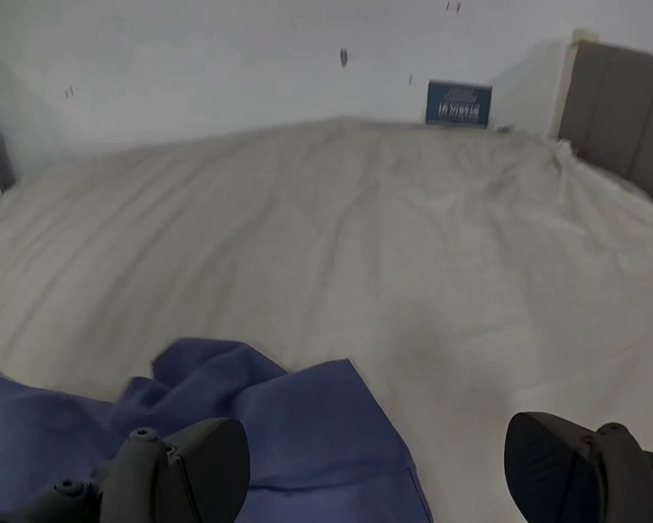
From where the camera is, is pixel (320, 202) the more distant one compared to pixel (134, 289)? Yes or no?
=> yes
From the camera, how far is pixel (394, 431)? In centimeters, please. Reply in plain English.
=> It's 17 centimetres away.
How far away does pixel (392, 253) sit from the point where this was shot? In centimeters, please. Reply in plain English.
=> It's roughly 32 centimetres from the lens.
